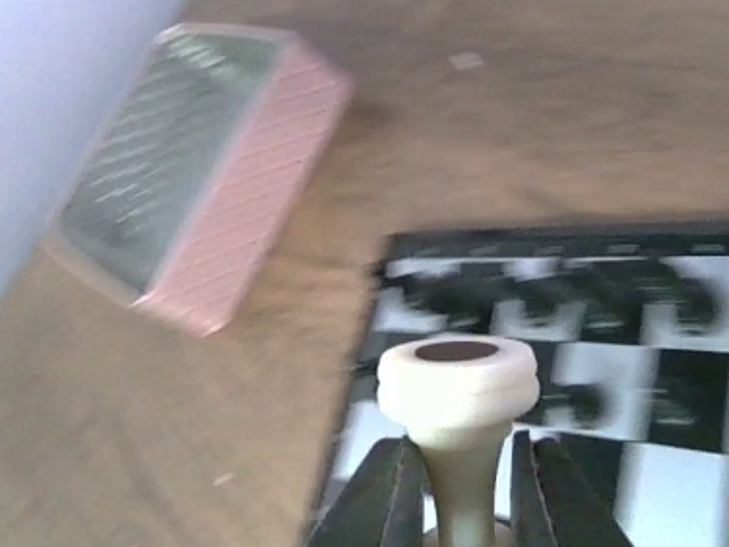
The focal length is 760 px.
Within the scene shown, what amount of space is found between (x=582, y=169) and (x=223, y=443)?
0.230 meters

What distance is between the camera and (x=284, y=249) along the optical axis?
17.27 inches

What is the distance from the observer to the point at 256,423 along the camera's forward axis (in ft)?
1.301

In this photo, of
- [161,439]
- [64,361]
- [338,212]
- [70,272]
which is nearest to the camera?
[338,212]

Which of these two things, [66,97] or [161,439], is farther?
[66,97]

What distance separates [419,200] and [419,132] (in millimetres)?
43

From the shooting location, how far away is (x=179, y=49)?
550mm

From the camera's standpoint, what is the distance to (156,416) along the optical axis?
45.8 cm

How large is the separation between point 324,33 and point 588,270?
299mm

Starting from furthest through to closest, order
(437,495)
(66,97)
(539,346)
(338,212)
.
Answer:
(66,97) > (338,212) > (539,346) > (437,495)

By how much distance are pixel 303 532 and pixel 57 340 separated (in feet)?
1.023

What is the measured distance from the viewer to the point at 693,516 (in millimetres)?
220

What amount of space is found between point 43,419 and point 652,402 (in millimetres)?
438

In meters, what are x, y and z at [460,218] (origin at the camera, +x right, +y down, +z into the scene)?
(0.046, -0.026, 0.354)

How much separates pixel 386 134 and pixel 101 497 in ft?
0.867

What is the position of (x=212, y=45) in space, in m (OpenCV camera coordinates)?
(-0.106, -0.160, 0.533)

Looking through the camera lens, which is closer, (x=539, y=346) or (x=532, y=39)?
(x=539, y=346)

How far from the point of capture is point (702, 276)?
24.3 cm

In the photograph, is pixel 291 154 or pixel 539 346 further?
pixel 291 154

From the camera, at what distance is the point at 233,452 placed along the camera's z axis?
0.401 meters

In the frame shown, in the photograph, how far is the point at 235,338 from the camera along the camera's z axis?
1.433ft

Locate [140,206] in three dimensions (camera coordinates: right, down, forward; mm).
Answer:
(-162, -50, 572)

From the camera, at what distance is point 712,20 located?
297 mm
